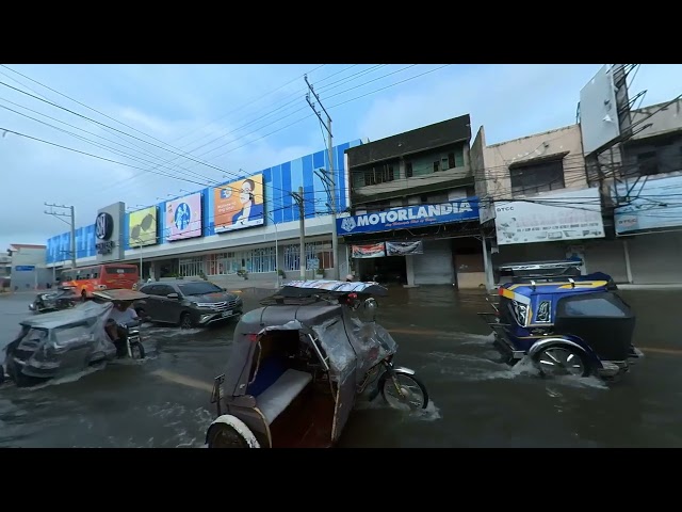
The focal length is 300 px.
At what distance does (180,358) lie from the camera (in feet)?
22.9

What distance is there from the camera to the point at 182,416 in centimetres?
432

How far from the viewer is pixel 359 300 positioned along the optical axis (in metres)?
4.54

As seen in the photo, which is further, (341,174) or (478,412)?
(341,174)

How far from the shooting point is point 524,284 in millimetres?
5340

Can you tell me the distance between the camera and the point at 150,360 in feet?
22.9

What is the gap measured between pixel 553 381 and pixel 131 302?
347 inches

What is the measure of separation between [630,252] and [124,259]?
51.9 m

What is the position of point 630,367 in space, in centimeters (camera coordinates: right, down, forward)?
(507, 195, 527)

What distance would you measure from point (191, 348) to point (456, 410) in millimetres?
6595

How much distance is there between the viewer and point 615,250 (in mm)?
15336

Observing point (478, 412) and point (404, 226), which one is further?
point (404, 226)

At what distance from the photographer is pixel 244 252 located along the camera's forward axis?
30344 mm

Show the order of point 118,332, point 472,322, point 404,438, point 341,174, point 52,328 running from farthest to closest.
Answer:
1. point 341,174
2. point 472,322
3. point 118,332
4. point 52,328
5. point 404,438

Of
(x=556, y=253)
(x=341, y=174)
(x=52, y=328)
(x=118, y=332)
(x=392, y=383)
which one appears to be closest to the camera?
(x=392, y=383)

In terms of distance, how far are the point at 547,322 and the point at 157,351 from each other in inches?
337

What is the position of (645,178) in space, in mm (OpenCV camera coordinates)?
(13344, -3389, 13180)

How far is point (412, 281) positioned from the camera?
20750 mm

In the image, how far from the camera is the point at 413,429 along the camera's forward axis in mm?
3645

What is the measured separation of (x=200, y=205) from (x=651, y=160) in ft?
116

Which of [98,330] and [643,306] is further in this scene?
[643,306]

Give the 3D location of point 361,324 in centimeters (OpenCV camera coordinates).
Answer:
(31, 102, 445)

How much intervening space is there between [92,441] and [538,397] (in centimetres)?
594
